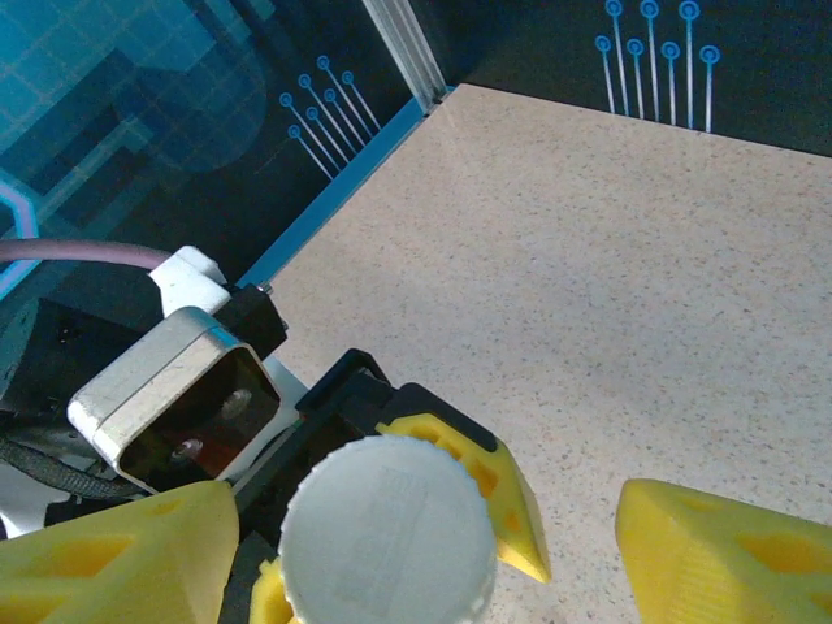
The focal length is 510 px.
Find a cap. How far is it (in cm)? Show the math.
Location: (388, 538)
Edge pixels: (282, 529), (492, 529)
Size in the image = 492 - 282 = 210 px
True size: about 4.0 cm
Depth = focal length * true size / size in the image = 510 * 4.0 / 210 = 9.7 cm
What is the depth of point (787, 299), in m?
0.392
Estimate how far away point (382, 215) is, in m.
0.667
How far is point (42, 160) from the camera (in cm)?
54.3
